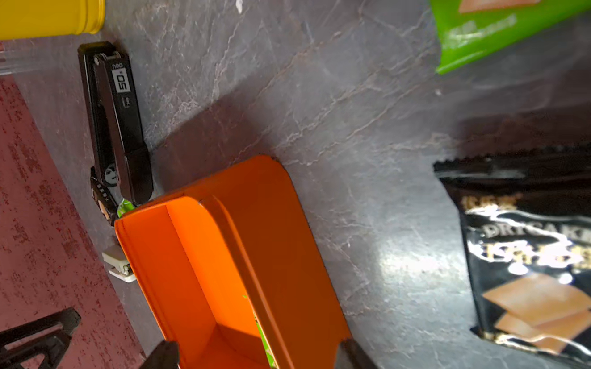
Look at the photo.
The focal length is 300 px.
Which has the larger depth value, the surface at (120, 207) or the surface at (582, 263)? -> surface at (120, 207)
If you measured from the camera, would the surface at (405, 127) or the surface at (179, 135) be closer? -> surface at (405, 127)
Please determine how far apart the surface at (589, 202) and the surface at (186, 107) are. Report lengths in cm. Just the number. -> 22
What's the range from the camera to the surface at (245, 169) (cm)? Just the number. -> 18
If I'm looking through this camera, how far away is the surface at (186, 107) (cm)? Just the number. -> 23
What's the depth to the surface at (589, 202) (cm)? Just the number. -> 10
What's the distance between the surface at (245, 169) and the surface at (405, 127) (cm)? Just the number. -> 9
